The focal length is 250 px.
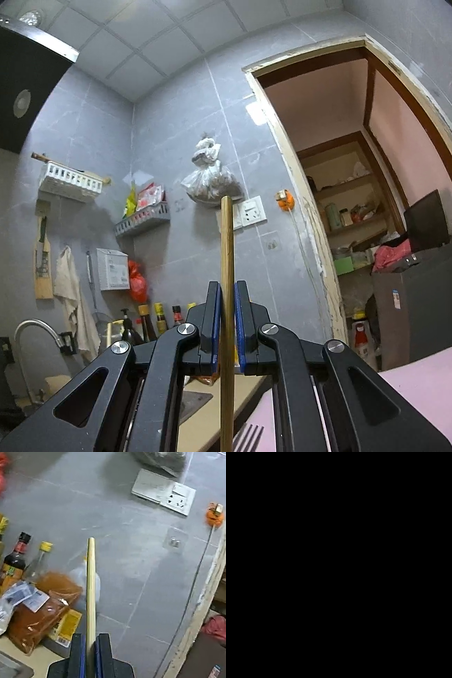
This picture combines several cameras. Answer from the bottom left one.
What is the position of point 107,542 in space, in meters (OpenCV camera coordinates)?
(-0.014, -0.061, 0.676)

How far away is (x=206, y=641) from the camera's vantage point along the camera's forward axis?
1.304m

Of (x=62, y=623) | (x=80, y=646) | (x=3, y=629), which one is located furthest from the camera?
(x=62, y=623)

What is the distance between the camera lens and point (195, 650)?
4.536ft

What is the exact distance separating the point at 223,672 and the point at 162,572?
700 millimetres

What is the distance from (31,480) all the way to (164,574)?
48.7 centimetres

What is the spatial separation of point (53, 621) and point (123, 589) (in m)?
0.214

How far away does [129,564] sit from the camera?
66.9cm

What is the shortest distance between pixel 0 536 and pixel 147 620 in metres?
0.480

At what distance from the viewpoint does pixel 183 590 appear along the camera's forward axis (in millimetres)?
658

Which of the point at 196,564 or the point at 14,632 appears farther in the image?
the point at 196,564

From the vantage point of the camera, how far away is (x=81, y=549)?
68.0 cm

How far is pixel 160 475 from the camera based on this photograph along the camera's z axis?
66.9 cm

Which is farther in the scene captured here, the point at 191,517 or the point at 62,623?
the point at 191,517

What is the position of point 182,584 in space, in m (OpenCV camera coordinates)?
(0.192, 0.053, 0.659)

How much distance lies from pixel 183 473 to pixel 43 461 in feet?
1.415

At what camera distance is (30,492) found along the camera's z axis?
70.6cm

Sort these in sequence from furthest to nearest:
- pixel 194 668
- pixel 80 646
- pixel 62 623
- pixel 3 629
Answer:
pixel 194 668 > pixel 62 623 > pixel 3 629 > pixel 80 646

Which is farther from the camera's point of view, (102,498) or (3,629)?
(102,498)

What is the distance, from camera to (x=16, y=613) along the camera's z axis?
20.90 inches

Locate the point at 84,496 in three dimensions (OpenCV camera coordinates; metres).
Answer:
(-0.079, -0.199, 0.690)

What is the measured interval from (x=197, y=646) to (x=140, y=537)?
1.014 metres

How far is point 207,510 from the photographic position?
0.665m
